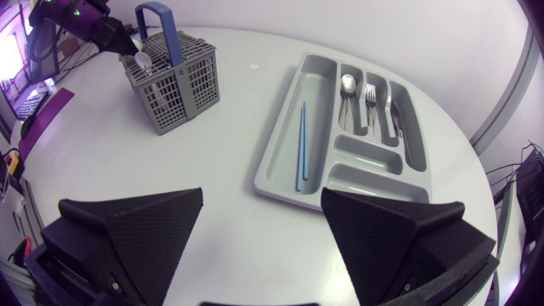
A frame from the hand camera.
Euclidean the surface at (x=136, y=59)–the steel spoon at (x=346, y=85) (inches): 16.9
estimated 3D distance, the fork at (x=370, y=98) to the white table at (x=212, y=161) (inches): 14.5
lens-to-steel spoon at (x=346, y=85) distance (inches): 15.9
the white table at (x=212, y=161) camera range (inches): 11.5
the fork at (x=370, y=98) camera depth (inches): 15.5
